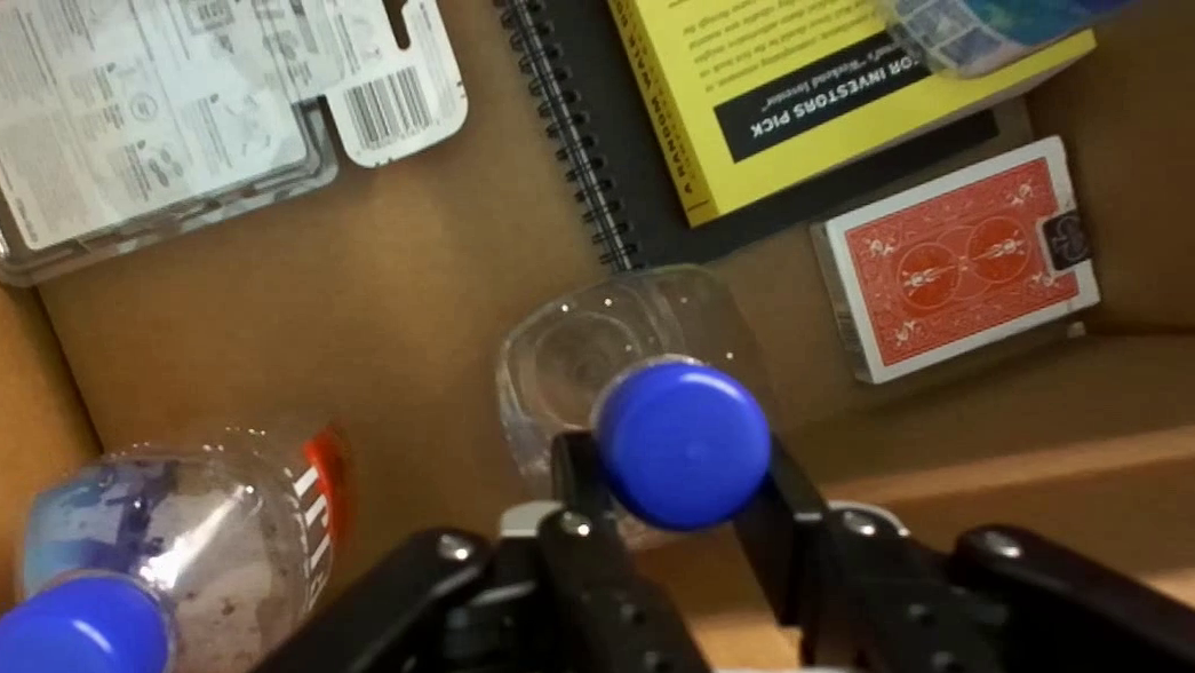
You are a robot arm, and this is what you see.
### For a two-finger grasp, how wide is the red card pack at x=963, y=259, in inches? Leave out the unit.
2.6

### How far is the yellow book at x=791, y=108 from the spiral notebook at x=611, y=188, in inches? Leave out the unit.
2.7

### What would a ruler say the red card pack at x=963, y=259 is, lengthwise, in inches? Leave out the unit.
3.7

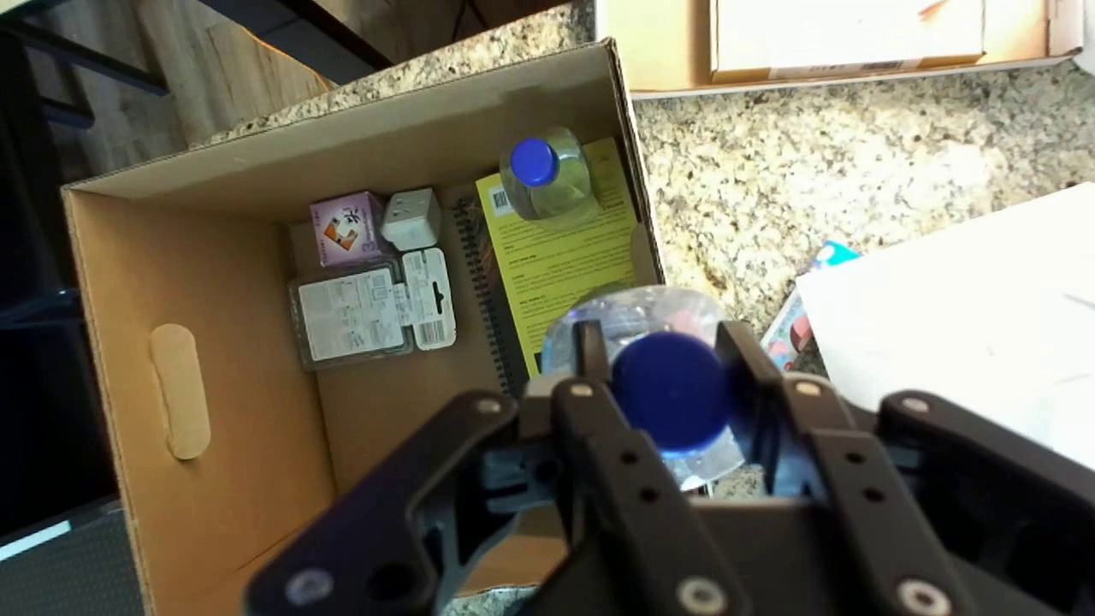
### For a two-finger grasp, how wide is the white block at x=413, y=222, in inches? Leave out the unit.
2.3

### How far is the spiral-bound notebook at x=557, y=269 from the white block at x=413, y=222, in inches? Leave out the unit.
5.6

